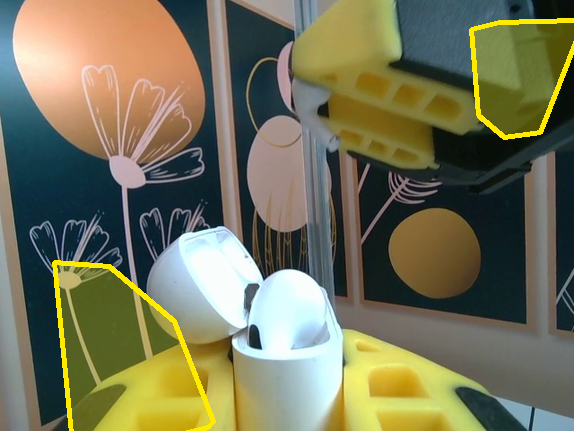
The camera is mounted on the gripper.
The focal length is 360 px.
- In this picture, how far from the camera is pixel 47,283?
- Its depth is about 41.9 centimetres.
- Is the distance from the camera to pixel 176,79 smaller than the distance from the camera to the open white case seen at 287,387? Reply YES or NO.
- NO
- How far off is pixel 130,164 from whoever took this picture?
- Pixel 130,164 sits about 50.1 centimetres away.
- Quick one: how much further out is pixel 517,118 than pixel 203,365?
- About 4.0 centimetres.
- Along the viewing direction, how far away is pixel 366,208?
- Depth: 77.8 centimetres.
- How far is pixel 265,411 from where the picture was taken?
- Looks like 6.0 centimetres.
